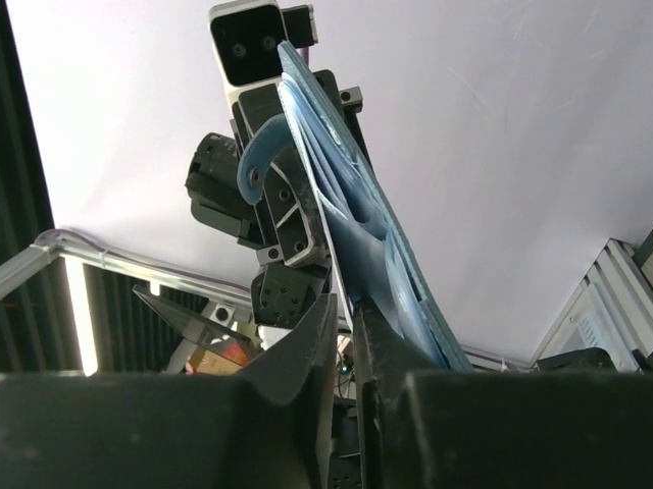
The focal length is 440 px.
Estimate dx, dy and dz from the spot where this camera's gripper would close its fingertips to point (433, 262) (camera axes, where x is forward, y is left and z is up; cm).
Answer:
(56.8, -17.0, -1.0)

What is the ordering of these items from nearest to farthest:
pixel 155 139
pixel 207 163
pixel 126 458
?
pixel 126 458
pixel 207 163
pixel 155 139

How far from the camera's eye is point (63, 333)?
2.90 metres

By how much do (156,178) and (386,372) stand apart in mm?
725

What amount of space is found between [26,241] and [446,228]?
2341 millimetres

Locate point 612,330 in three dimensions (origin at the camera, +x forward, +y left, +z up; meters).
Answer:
(0.562, -0.382, -0.115)

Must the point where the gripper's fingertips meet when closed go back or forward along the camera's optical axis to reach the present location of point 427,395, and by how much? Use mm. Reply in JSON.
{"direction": "back", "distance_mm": 115}

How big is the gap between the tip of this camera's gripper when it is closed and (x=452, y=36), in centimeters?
49.9

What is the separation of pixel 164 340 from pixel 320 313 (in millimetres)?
4638

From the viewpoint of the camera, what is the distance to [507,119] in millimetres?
574

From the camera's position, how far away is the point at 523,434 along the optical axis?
30 millimetres

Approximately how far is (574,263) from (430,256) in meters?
0.23

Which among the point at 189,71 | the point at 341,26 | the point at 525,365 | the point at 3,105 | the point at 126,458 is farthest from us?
the point at 3,105

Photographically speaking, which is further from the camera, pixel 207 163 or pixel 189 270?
pixel 189 270

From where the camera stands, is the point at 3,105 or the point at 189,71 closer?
the point at 189,71

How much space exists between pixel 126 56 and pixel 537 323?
767 mm

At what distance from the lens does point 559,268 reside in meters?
0.68

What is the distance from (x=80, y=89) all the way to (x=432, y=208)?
55.4cm

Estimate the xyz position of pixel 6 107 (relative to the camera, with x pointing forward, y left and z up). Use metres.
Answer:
(1.965, 1.369, 0.589)

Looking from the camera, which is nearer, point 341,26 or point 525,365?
point 341,26

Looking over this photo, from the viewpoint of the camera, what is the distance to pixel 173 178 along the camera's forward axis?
2.378 feet

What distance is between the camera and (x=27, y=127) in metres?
2.09

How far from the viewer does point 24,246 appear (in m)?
2.29

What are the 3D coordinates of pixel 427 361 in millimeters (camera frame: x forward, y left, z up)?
(86, -20, -23)

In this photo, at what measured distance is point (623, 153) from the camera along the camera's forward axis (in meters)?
0.56

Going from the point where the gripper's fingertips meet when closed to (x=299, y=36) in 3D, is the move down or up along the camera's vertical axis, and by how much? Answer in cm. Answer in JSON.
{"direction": "up", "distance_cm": 14.4}

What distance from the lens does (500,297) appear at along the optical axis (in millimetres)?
728
